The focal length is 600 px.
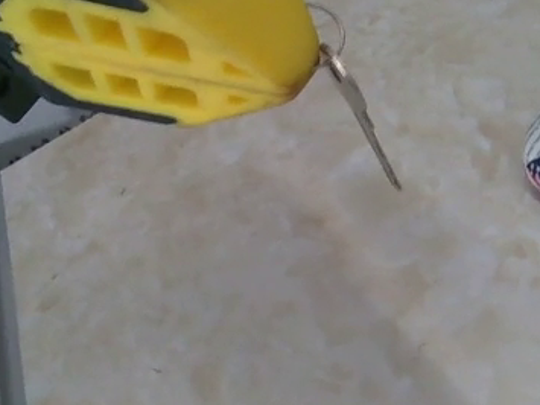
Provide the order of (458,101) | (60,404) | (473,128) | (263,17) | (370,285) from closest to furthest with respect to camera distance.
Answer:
(263,17), (370,285), (60,404), (473,128), (458,101)

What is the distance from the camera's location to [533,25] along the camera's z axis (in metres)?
0.40

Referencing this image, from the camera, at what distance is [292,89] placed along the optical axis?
0.13 meters

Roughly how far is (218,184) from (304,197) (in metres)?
0.07

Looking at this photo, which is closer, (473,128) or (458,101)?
(473,128)

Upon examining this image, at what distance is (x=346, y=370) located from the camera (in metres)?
0.27

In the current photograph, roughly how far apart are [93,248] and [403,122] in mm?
222

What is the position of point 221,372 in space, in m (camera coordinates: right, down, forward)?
(-0.024, 0.085, 0.296)

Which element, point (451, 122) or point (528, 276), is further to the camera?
point (451, 122)

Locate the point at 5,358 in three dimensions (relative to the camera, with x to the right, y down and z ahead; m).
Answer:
(-0.168, 0.099, 0.381)

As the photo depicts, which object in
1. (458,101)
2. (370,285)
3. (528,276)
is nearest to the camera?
(528,276)

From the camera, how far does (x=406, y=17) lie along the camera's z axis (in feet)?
1.53

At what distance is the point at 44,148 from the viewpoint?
1.786 ft

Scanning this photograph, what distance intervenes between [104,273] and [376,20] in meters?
0.28

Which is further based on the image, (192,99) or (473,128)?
(473,128)

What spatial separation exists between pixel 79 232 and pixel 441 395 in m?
0.29

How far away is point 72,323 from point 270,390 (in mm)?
149

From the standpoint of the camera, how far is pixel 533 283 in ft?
0.86

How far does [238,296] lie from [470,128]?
16.8cm

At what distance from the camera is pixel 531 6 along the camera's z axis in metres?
0.41

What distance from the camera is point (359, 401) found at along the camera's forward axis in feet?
0.84

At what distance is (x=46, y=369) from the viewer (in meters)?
0.35

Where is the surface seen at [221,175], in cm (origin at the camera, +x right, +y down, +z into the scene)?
(-3.3, -1.8, 41.4)
